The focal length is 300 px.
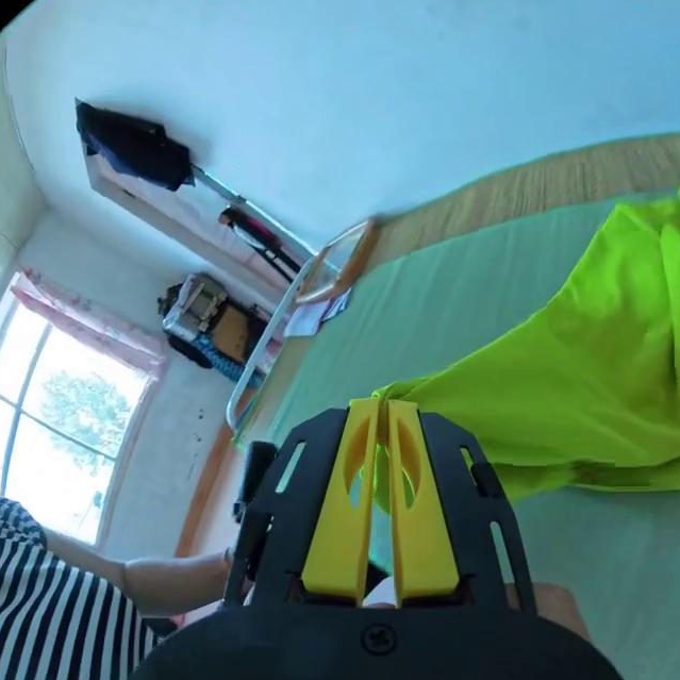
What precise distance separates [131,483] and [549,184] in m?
5.032

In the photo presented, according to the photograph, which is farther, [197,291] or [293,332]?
[197,291]

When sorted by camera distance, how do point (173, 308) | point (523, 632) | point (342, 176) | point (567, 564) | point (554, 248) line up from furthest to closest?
1. point (173, 308)
2. point (342, 176)
3. point (554, 248)
4. point (567, 564)
5. point (523, 632)

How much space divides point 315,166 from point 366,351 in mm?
1006

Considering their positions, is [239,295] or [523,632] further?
[239,295]

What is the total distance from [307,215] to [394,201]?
0.577m

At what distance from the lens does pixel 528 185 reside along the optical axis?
773 millimetres

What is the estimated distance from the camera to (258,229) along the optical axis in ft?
6.271

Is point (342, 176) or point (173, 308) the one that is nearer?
point (342, 176)

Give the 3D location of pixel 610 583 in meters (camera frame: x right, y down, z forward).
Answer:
(0.331, 0.279, 0.178)

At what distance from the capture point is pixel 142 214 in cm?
259.7

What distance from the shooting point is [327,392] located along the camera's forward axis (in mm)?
1010

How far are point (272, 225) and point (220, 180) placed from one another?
448 mm

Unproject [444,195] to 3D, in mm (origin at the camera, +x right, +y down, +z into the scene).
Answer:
(410, -626, 1161)

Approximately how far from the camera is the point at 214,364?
3707 mm

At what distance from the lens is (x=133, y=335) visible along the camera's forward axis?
143.59 inches

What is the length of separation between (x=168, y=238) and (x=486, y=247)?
3057mm

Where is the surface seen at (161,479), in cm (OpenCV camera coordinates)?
(-263.1, 180.3, 356.4)

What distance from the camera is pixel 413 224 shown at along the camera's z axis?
1.222m

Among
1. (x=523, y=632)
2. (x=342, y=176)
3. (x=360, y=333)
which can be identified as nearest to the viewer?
(x=523, y=632)

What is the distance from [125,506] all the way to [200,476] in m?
1.252

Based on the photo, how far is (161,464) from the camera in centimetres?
360.4

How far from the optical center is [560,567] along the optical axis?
242 mm
